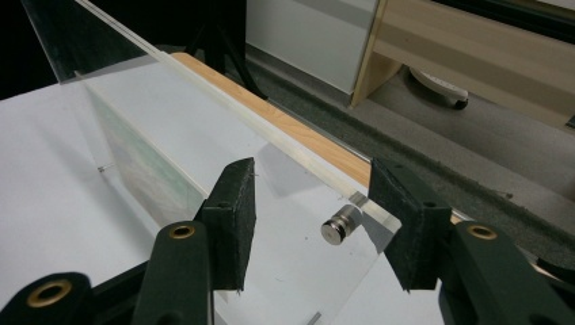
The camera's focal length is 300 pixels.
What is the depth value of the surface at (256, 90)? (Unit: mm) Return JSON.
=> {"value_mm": 1532}
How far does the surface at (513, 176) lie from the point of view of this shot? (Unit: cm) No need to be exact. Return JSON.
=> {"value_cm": 130}
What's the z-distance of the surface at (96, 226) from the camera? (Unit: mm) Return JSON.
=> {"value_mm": 325}
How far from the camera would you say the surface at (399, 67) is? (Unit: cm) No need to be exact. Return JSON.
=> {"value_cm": 184}
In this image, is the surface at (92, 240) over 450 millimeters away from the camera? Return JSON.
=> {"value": false}
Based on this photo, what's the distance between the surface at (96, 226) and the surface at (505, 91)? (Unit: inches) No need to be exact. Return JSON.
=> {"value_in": 52}
